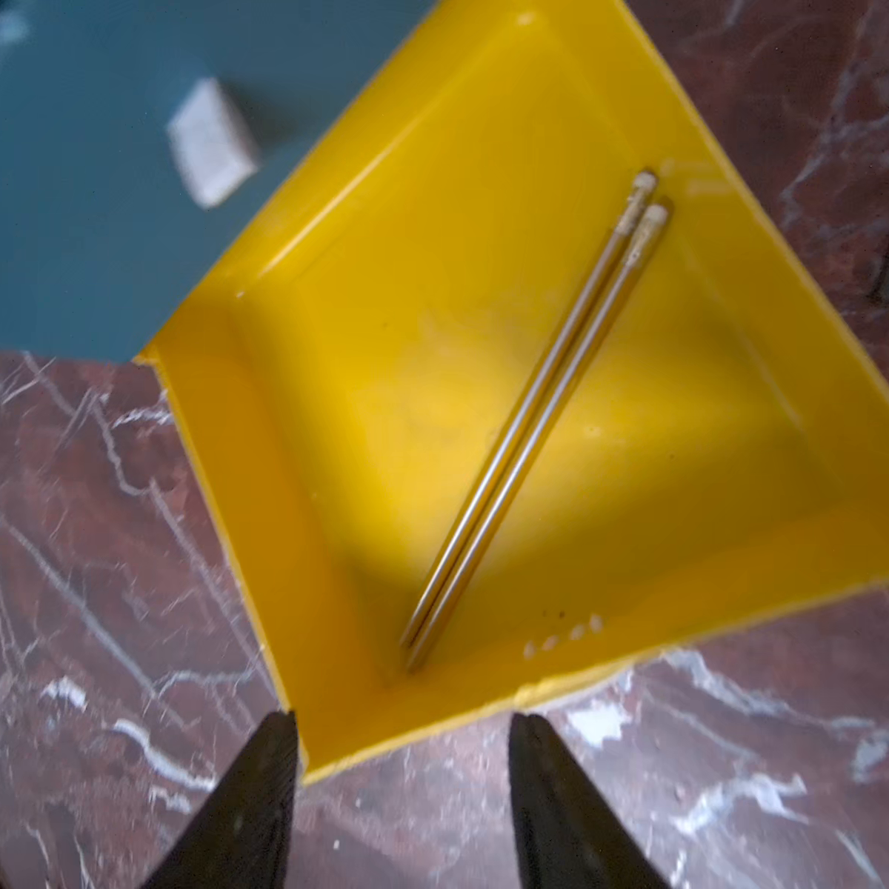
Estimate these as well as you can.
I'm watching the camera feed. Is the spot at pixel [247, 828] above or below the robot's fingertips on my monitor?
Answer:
Below.
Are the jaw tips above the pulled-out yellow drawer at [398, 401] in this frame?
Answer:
No.
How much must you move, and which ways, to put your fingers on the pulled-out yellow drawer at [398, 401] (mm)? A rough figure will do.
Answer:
Left by 3mm; up by 7mm; forward by 140mm.
